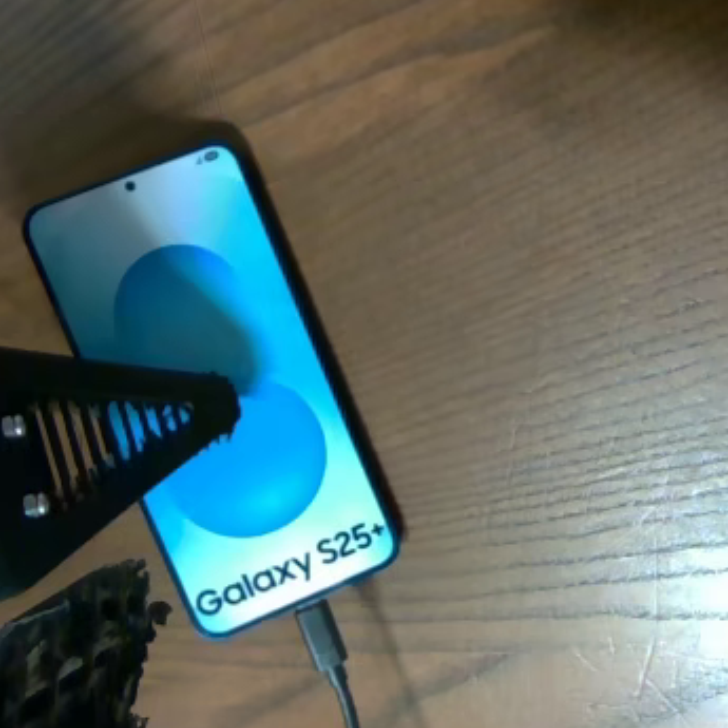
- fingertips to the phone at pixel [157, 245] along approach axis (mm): 157
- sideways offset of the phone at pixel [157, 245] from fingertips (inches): left: 4.1
